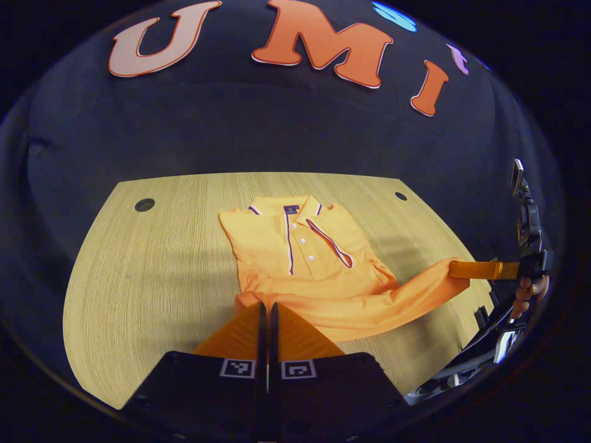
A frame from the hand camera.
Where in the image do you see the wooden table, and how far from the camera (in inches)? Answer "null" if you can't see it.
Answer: column 151, row 277, 10.7 in
